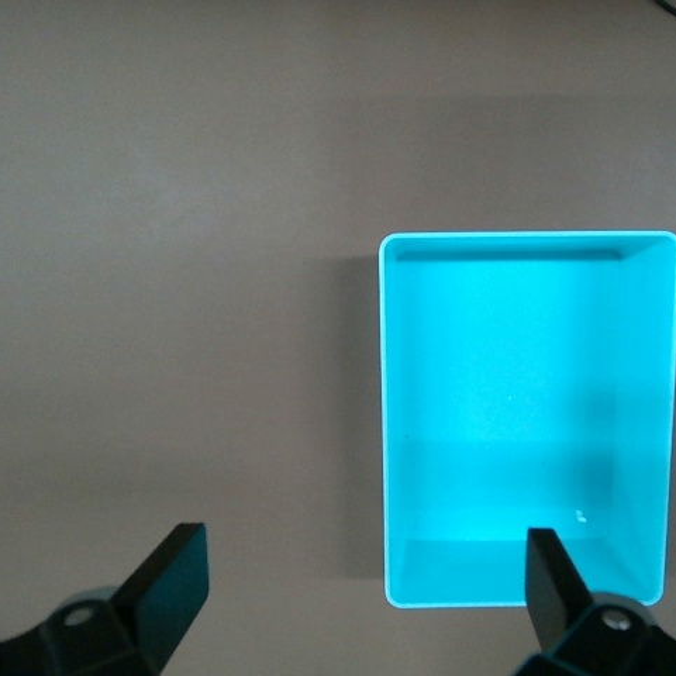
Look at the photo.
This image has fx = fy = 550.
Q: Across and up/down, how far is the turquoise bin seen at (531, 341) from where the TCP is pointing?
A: 13.7 cm to the right and 1.4 cm up to line up with the turquoise bin.
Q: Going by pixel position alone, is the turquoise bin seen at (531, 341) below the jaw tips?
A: No.
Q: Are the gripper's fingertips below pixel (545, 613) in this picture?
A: No.
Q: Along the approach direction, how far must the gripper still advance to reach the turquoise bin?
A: 38.0 cm or so.
